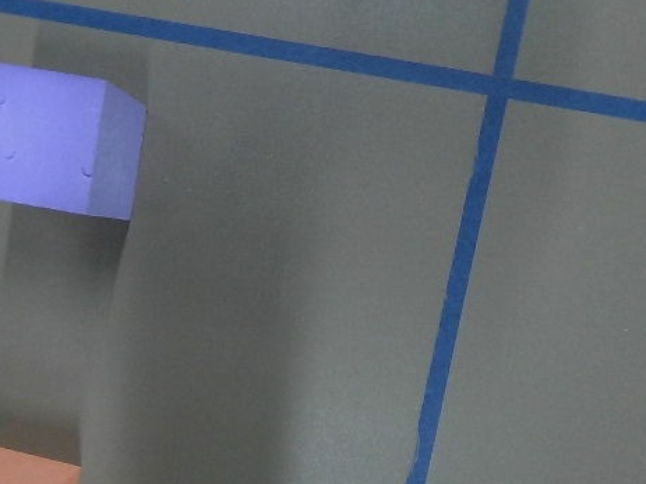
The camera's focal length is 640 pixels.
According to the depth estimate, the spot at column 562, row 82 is 335 mm from the camera.
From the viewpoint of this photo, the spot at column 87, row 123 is 280 mm away.
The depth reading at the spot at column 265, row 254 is 339 mm.
